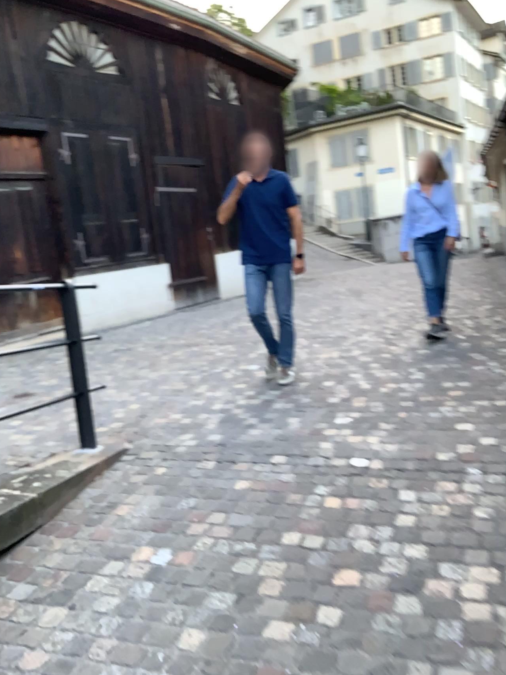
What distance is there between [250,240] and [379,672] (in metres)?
3.36

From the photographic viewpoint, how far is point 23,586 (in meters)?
2.49

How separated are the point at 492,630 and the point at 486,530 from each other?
22.1 inches

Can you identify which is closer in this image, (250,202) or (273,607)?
(273,607)

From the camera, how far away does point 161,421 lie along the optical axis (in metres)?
4.15

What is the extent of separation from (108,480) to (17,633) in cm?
118

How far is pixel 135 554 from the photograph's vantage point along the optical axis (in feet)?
8.58

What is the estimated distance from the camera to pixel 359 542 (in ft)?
8.14

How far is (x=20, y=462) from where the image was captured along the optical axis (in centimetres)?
358

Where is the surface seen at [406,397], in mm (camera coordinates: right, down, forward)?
(1000, 389, 4144)

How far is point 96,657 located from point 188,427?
2026mm

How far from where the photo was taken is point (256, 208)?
15.2 ft

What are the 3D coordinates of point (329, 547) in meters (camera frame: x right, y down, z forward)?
(0.30, 0.82, 2.48)

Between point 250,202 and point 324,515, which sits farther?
point 250,202

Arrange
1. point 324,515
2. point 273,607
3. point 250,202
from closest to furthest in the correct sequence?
point 273,607, point 324,515, point 250,202

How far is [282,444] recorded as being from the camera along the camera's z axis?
3.57m

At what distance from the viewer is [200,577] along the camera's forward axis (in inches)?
93.9

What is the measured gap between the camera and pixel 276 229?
4616 millimetres

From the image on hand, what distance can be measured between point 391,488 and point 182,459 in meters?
1.19

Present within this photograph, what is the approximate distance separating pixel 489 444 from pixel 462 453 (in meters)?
0.18

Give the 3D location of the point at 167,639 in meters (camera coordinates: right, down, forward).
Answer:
(-0.28, 0.98, 2.07)

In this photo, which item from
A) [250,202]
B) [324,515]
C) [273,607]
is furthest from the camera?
[250,202]
